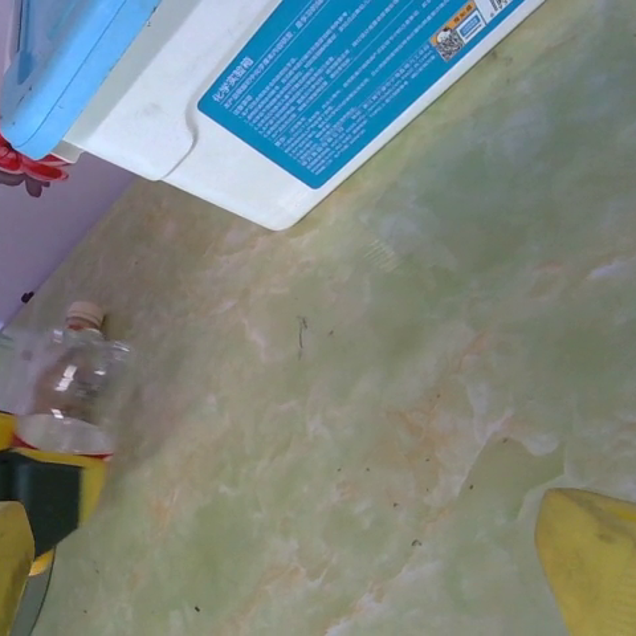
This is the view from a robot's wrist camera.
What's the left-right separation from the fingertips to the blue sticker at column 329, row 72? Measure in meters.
Right: 0.027 meters

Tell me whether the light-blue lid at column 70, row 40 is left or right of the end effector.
Left

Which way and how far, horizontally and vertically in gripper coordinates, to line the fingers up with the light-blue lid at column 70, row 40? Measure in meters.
Left: 0.082 meters, then up: 0.088 meters

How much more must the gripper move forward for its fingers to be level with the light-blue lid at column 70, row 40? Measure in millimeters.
162 millimeters

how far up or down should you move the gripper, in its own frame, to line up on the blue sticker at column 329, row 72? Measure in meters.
Up: 0.077 meters

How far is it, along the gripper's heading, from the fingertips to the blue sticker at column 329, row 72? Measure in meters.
0.218 meters

